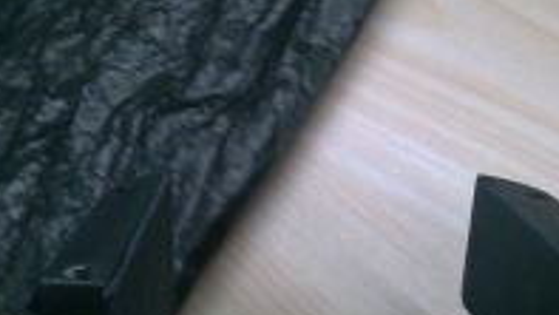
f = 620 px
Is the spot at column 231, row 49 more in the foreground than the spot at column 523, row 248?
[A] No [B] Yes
A
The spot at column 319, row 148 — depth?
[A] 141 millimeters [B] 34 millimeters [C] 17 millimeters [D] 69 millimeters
A
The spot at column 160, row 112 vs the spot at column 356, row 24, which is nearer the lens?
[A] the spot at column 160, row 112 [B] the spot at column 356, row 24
A
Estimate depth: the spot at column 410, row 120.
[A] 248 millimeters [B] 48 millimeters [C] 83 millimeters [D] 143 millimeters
D
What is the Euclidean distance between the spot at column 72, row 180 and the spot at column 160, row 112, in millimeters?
23 millimeters
